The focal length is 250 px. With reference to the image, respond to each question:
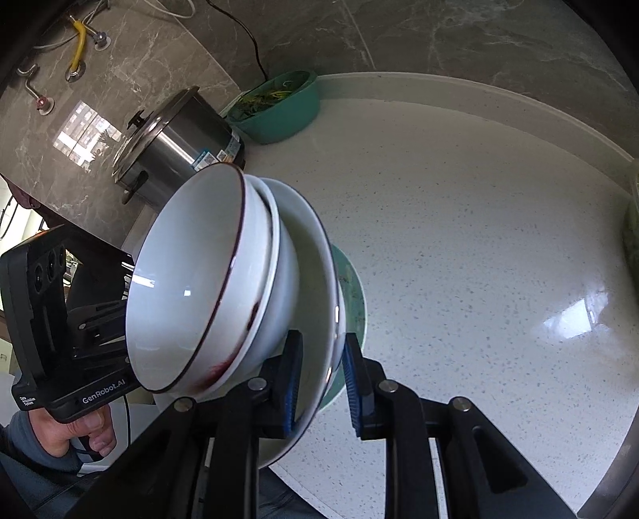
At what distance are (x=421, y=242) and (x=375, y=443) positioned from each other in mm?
215

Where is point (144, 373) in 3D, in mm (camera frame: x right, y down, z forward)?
(-94, 54, 98)

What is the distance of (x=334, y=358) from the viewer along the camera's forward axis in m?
0.099

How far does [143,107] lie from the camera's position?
1.240 feet

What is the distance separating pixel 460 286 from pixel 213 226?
0.731 ft

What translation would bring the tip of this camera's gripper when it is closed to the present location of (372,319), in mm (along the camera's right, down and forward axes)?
(53, 11, 110)

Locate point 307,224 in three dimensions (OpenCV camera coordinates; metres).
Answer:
(-0.006, -0.022, 0.113)

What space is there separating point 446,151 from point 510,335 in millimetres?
245

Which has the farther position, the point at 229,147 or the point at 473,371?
the point at 229,147

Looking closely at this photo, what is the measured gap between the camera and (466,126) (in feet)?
0.893

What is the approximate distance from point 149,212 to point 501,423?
84.0cm

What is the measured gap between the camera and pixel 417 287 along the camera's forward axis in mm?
231

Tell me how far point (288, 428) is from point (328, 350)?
40 mm

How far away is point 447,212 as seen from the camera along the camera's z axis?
0.242 meters

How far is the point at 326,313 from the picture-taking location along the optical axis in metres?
0.103

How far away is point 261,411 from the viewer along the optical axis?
0.068 meters

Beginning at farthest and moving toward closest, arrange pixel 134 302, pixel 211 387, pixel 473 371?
pixel 473 371
pixel 134 302
pixel 211 387

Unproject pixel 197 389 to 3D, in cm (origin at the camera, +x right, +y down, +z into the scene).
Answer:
(-5.2, 5.0, 8.6)

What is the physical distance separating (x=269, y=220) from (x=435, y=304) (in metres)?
0.189

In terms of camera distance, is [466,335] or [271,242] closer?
[271,242]

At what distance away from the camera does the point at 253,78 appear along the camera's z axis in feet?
1.487

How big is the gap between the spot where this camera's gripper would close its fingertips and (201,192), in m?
0.113

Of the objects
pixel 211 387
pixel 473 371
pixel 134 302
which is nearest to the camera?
pixel 211 387

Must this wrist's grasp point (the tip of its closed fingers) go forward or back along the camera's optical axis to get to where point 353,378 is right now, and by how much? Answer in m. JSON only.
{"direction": "back", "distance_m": 0.047}

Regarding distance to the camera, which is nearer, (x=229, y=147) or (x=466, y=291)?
(x=466, y=291)

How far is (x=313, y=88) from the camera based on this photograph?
0.356 m

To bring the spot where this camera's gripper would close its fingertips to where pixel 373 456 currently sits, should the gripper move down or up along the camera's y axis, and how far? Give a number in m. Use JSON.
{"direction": "down", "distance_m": 0.150}
